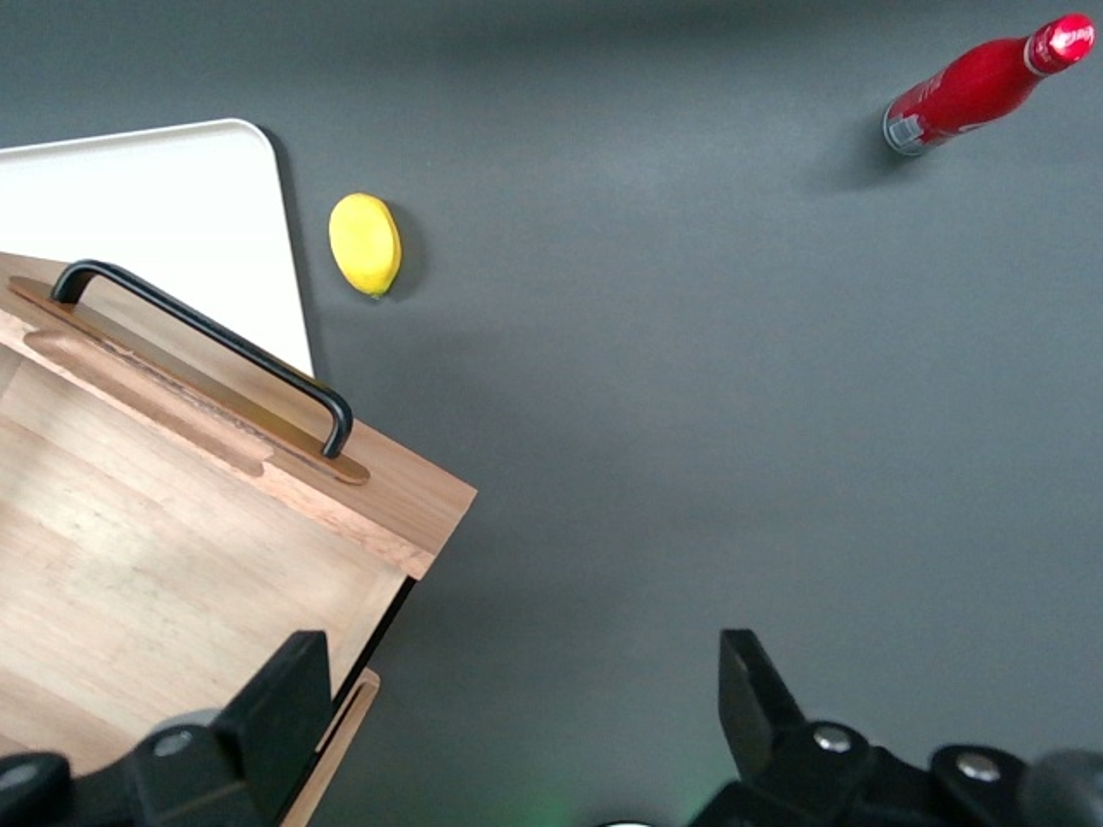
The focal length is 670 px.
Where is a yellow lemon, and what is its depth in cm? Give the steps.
Pixel: (366, 245)
Edges: (349, 194), (382, 294)
Size in pixels = √((382 − 349)² + (294 − 194)²) = 105 px
True size ≈ 8.6 cm
Depth = focal length × true size / size in pixels = 670 × 8.6 / 105 = 54.9 cm
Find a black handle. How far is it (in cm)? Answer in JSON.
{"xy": [71, 285], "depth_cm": 31.6}
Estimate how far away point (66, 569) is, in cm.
38.4
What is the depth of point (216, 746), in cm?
9.8
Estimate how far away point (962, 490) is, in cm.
62.3
